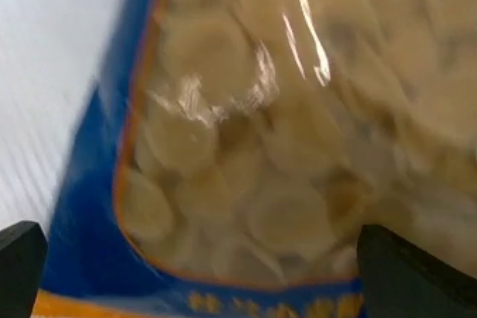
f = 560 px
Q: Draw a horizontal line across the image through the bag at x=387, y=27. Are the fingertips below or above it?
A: Below.
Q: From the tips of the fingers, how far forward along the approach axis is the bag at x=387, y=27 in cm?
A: ~2.8 cm.
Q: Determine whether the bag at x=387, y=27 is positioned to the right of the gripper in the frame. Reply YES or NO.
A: YES.
